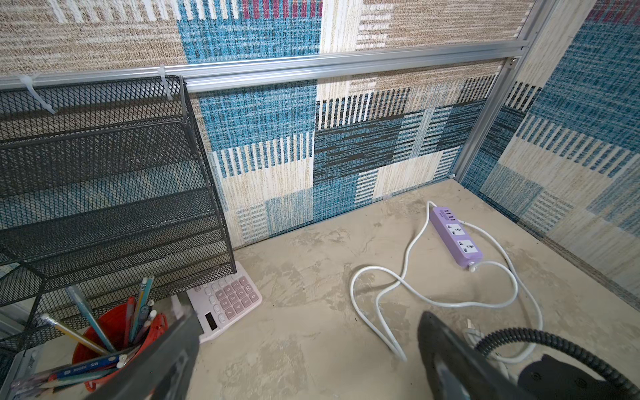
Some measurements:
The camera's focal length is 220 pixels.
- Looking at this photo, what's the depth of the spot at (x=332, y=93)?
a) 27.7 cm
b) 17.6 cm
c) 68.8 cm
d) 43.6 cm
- d) 43.6 cm
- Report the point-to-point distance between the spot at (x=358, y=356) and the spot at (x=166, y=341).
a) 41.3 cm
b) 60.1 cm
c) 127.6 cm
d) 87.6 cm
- a) 41.3 cm
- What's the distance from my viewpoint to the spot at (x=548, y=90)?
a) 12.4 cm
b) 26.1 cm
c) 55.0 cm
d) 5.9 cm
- c) 55.0 cm
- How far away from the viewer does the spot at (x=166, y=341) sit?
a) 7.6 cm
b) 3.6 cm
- a) 7.6 cm
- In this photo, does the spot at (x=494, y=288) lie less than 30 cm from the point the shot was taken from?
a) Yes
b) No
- b) No
